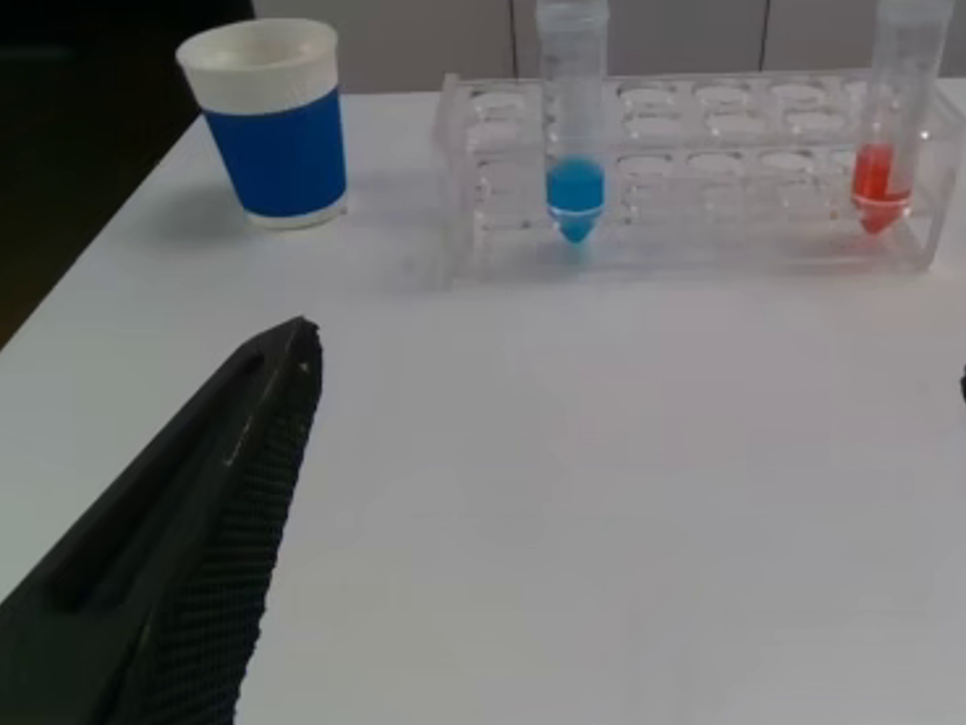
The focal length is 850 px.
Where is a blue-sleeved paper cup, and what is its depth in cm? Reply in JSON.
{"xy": [260, 71], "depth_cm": 39.7}
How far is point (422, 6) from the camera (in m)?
1.235
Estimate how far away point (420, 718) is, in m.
0.244
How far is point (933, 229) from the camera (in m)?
0.400
